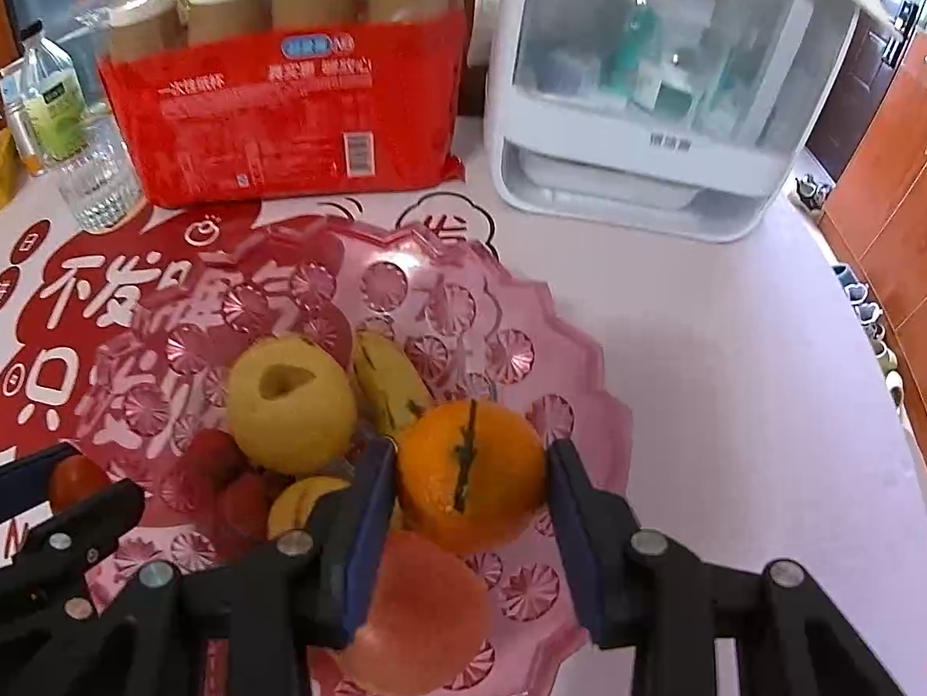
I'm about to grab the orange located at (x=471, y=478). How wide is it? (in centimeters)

3.5cm

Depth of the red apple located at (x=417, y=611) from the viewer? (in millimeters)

137mm

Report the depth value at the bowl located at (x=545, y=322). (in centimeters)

24.2cm

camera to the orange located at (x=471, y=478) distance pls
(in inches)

3.9in

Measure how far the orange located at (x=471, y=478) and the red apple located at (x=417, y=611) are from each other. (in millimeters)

74mm

